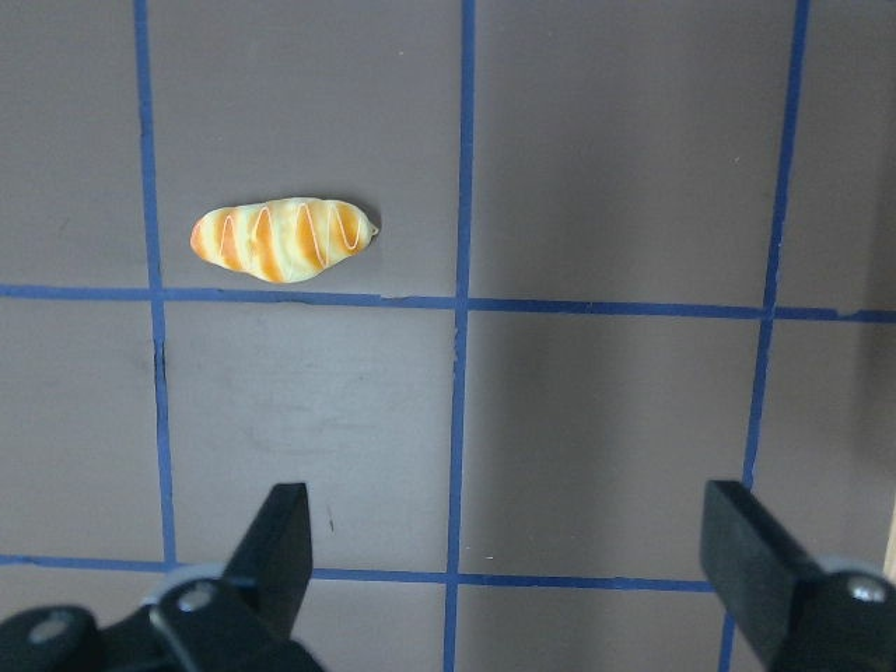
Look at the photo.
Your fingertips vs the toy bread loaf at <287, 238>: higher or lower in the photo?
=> Lower
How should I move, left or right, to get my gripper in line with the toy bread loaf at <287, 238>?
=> left
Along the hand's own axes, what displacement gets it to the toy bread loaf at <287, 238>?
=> 14.1 centimeters left, 4.1 centimeters up, 31.8 centimeters forward
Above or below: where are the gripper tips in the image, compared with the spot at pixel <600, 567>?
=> Above
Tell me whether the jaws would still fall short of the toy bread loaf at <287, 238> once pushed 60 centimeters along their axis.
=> No
